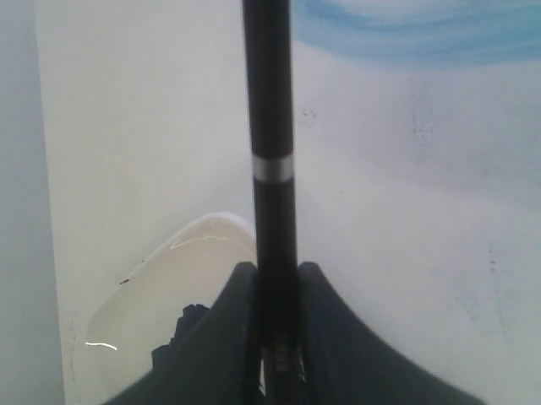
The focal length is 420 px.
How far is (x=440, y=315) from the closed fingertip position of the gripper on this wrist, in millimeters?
67

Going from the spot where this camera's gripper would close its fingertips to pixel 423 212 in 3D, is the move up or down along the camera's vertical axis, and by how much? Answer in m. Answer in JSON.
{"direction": "up", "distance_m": 0.024}

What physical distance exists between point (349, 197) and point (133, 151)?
0.547 ft

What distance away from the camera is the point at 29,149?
0.433 m

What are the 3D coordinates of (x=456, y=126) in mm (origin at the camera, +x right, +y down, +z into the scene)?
(60, -19, 136)

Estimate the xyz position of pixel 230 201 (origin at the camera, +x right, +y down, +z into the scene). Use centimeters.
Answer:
(-2.1, 0.9, 21.8)

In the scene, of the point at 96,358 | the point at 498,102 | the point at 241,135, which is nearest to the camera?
the point at 498,102

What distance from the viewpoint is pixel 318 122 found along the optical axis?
0.568ft

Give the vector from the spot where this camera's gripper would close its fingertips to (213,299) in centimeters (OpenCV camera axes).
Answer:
(-3.3, 3.0, 11.1)

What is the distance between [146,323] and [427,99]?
23.5 centimetres

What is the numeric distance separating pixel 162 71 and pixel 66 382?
376mm

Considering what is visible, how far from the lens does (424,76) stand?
141 mm

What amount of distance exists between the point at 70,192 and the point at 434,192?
313 millimetres

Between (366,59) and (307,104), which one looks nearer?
(366,59)

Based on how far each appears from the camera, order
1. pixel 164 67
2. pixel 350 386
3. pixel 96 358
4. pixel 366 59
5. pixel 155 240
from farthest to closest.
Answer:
pixel 96 358 > pixel 155 240 > pixel 164 67 > pixel 366 59 > pixel 350 386

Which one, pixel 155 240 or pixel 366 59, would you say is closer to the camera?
pixel 366 59

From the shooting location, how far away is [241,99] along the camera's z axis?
0.201 meters

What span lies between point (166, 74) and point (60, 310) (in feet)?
1.003

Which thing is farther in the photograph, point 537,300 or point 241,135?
point 241,135

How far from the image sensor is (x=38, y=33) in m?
0.357

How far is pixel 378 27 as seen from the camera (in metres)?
0.149

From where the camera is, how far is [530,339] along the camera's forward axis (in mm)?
130

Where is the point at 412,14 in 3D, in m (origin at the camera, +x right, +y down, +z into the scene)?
(0.048, -0.057, 0.140)

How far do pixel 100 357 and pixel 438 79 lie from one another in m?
0.361

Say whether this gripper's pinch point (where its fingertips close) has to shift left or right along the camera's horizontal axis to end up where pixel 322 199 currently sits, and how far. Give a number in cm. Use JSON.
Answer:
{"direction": "right", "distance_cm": 2.1}

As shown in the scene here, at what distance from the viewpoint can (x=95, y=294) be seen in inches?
14.02

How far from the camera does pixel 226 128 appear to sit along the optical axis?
212 millimetres
